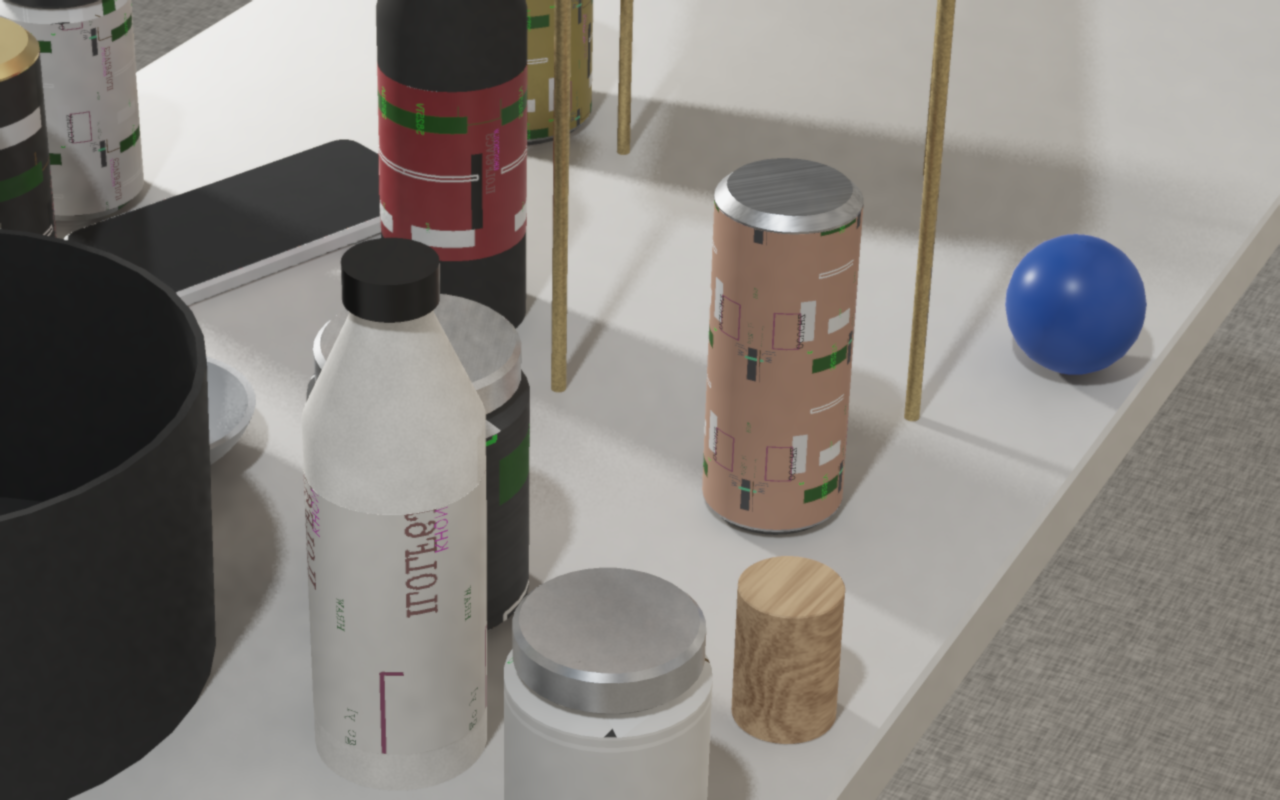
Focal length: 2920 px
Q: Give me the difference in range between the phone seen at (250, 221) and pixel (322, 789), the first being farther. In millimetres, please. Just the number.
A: 316
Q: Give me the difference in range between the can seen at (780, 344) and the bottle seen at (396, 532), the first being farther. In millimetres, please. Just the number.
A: 138
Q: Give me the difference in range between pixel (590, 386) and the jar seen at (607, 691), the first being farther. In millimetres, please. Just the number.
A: 324
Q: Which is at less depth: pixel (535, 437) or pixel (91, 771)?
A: pixel (91, 771)
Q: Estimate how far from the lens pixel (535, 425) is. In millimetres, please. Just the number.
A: 1151
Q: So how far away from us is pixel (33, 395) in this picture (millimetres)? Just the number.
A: 1066
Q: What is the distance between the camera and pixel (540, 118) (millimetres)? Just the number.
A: 1350
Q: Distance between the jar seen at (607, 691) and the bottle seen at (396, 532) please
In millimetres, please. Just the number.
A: 94
